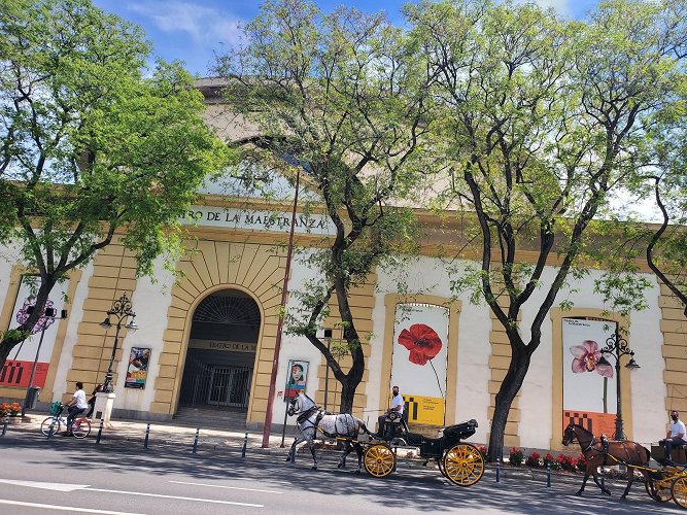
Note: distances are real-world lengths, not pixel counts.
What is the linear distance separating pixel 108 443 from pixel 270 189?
34.5 feet

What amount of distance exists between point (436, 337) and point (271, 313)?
264 inches

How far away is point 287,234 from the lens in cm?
2159

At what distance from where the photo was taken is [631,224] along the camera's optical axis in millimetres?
16211

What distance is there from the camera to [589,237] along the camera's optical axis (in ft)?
60.2

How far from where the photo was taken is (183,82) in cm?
1869

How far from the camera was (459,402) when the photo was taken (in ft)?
63.0

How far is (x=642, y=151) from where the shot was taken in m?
14.8

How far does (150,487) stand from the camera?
844cm

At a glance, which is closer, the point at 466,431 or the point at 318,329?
the point at 466,431

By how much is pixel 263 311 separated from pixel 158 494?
13.3 metres

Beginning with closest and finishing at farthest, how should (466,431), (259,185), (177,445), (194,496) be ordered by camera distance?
(194,496)
(466,431)
(177,445)
(259,185)

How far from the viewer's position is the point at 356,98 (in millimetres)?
16418

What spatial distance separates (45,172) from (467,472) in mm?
15213

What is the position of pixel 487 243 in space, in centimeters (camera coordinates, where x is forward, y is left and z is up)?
(1668, -470, 45)

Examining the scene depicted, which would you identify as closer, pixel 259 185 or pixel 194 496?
pixel 194 496

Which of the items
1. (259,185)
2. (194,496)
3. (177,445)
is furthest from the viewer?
(259,185)

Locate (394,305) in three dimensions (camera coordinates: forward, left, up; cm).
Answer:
(2057, -207, -192)

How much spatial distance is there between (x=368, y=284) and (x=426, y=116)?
7.39 m

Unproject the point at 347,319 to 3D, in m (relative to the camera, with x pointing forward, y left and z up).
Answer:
(16.72, -0.14, -2.03)

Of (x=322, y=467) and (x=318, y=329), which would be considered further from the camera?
(x=318, y=329)

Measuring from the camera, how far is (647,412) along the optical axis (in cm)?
1853

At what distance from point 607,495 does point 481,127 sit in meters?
10.8
